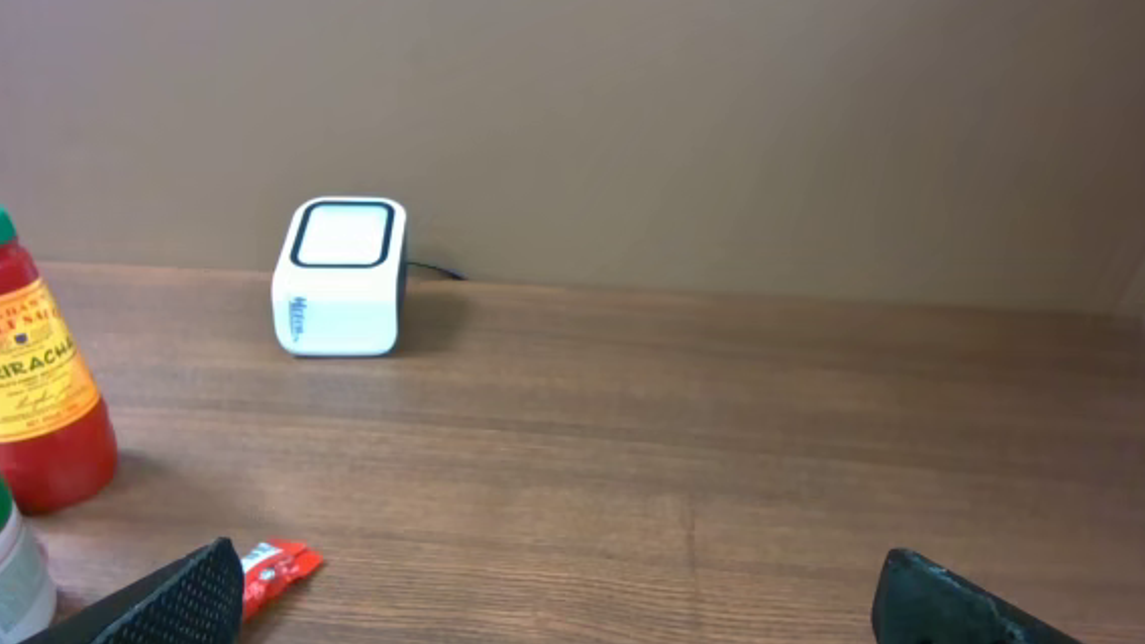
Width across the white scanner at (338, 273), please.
93 millimetres
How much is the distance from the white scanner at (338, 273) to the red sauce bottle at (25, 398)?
207 millimetres
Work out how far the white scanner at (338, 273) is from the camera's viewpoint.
477 millimetres
